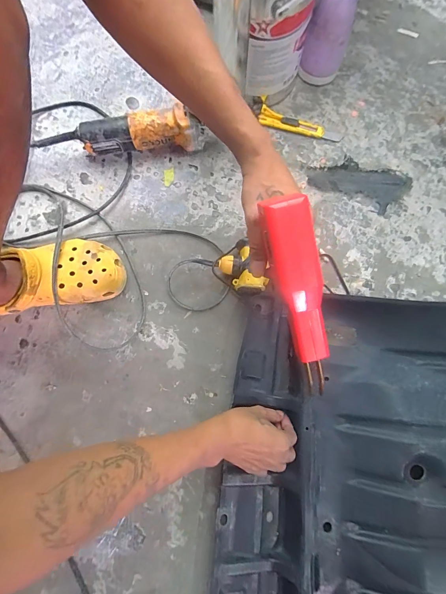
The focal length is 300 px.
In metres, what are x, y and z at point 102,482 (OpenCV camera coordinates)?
(-0.103, 0.159, 0.255)

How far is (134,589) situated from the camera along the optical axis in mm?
428

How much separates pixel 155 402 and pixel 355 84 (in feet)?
2.394

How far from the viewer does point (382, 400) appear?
0.416m

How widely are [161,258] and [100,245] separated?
103 millimetres

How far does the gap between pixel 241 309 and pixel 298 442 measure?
219mm

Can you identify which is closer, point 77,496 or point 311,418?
point 77,496

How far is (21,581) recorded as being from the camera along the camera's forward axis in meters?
0.202

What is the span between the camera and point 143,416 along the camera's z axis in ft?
1.568

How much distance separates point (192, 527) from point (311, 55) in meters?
0.844

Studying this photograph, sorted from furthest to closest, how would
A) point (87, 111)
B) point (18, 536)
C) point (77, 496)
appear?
1. point (87, 111)
2. point (77, 496)
3. point (18, 536)

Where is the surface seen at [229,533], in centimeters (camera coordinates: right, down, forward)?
(0.9, 33.3, 42.0)

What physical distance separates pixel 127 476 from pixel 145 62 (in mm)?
410

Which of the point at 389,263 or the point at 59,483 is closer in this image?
the point at 59,483

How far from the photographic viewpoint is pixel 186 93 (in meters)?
0.308

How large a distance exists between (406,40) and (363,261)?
0.520 metres

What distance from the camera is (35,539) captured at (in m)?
0.210

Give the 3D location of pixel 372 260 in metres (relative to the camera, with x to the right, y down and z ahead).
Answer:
(0.266, -0.064, 0.532)

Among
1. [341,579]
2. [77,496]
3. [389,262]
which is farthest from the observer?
[389,262]

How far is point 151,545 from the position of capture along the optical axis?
44.1cm

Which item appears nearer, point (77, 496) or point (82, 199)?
point (77, 496)

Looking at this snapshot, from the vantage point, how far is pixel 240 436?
0.370 meters

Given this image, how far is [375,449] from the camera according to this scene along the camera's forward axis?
1.345ft
